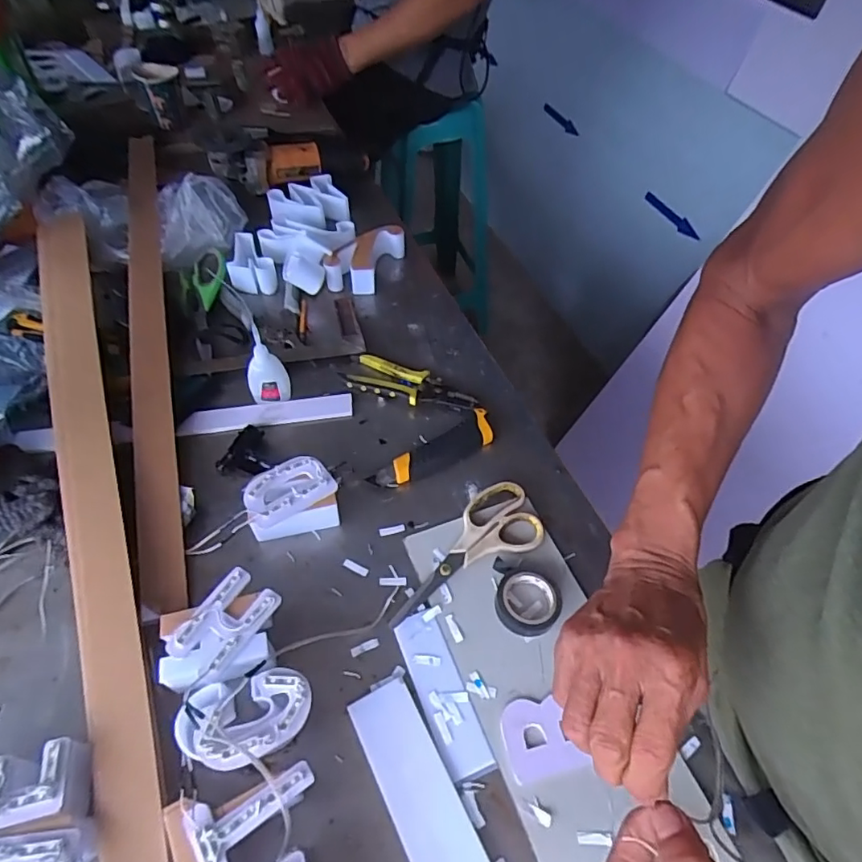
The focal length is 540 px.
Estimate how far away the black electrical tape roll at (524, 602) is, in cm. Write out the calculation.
Edges: (528, 569), (528, 637)
Physical size across the line of sight ~ 6.3 cm
Size in the image = 637 - 569 = 68 px
Distance from the camera = focal length * physical size / size in the image = 540 * 6.3 / 68 = 50.0 cm
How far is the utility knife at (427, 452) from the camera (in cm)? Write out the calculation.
Edges: (371, 483), (487, 412)
Physical size across the line of sight ~ 15.2 cm
Size in the image = sqrt((487 - 371)**2 + (483 - 412)**2) = 136 px
Distance from the camera = focal length * physical size / size in the image = 540 * 15.2 / 136 = 60.4 cm
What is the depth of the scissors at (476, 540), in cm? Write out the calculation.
Edges: (389, 622), (544, 534)
Physical size across the line of sight ~ 17.8 cm
Size in the image = sqrt((544 - 389)**2 + (622 - 534)**2) = 178 px
Distance from the camera = focal length * physical size / size in the image = 540 * 17.8 / 178 = 54.0 cm
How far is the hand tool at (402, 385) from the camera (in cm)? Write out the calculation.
Edges: (341, 372), (473, 409)
Physical size across the line of sight ~ 16.7 cm
Size in the image = sqrt((473 - 341)**2 + (409 - 372)**2) = 137 px
Distance from the camera = focal length * physical size / size in the image = 540 * 16.7 / 137 = 65.8 cm
